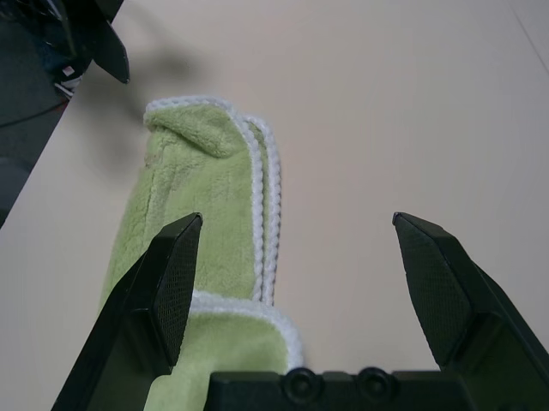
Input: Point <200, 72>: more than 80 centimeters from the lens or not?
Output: No.
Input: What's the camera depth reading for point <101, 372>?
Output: Around 6.6 centimeters.
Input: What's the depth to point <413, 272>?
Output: About 11.0 centimeters from the camera.
